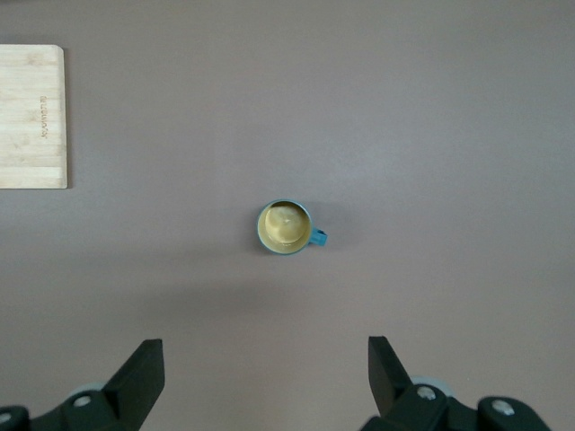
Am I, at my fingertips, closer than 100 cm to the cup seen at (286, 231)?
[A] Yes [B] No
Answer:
[A] Yes
